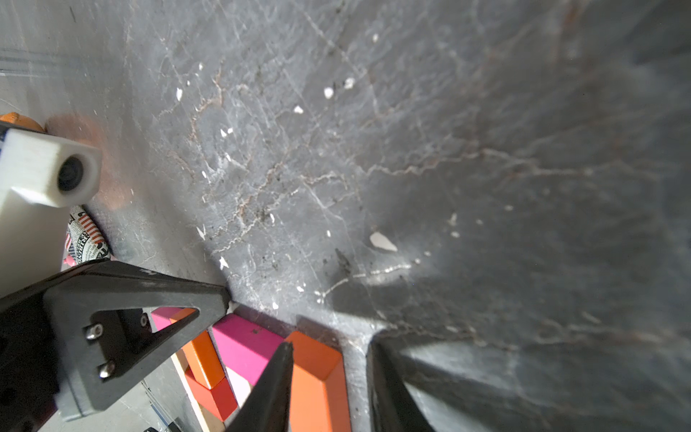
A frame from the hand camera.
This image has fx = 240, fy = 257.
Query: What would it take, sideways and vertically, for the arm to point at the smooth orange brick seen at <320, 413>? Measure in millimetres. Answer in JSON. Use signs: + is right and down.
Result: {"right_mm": -6, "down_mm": 32}
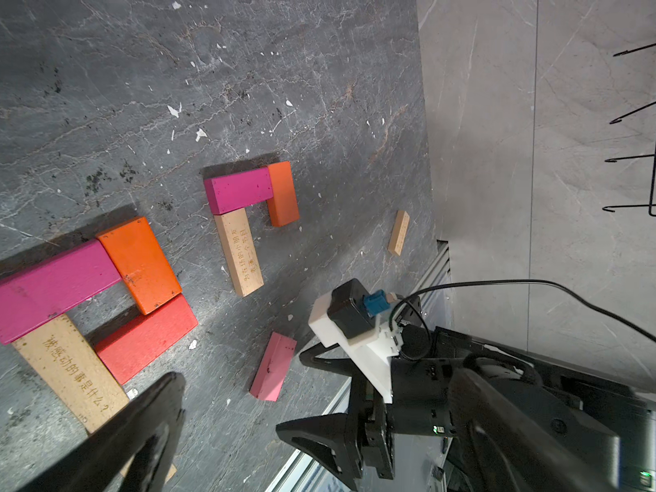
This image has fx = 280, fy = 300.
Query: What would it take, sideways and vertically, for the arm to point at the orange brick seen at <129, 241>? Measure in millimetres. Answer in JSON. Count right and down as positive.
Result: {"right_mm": -124, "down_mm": -3}
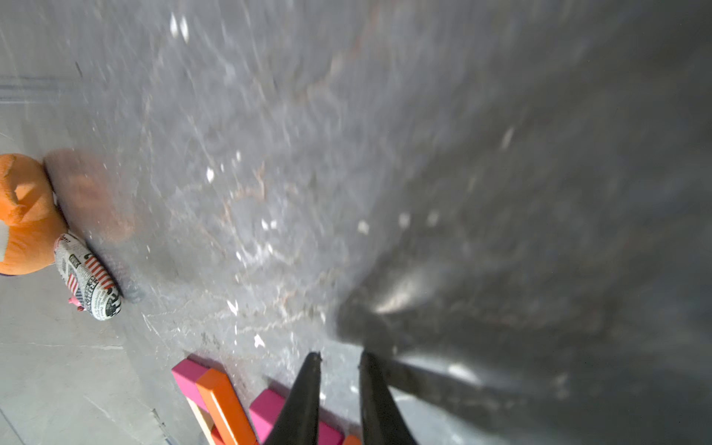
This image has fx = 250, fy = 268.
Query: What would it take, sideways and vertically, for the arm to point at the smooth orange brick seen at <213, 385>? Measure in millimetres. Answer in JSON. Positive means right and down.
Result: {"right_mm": -100, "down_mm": 102}
